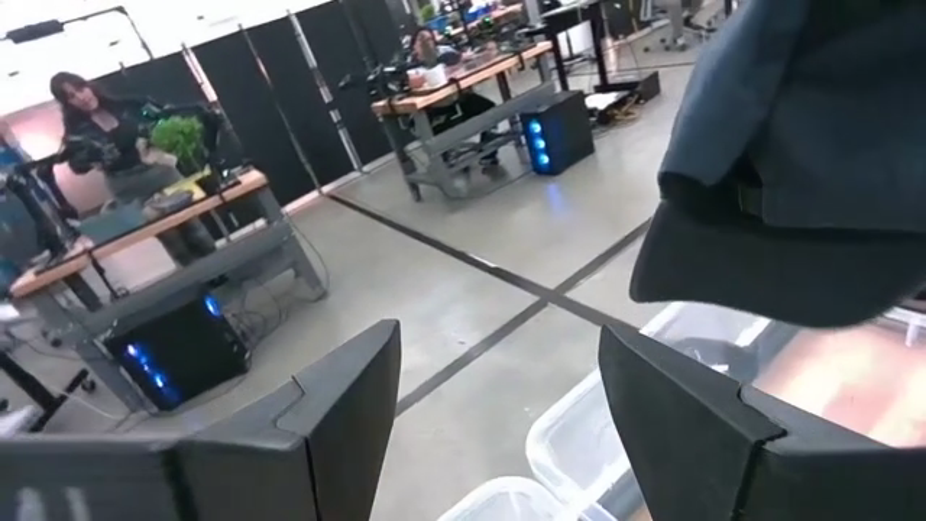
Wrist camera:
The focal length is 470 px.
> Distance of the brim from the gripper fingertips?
roughly 8.0in
